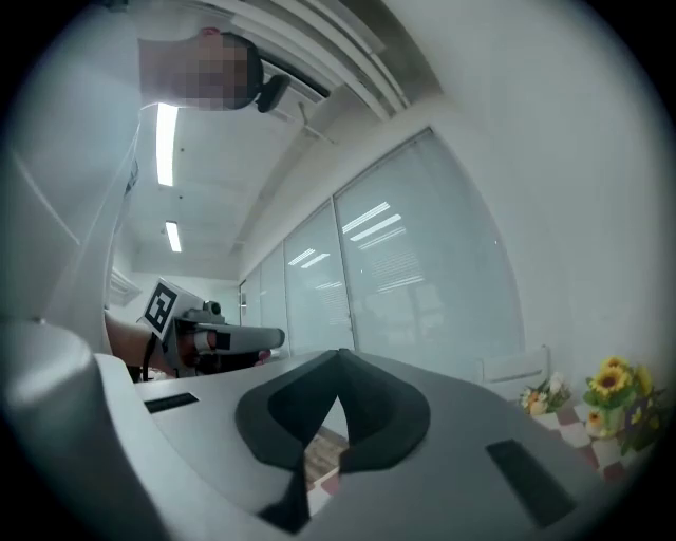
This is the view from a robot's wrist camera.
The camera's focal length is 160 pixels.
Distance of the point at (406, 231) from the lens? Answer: roughly 99.5cm
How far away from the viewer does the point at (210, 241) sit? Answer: roughly 285.7cm
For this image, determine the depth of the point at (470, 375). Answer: roughly 62.6cm
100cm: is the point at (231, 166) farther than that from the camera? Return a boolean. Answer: true
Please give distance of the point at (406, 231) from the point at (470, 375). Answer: roughly 94.9cm
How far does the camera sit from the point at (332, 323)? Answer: roughly 137.5cm
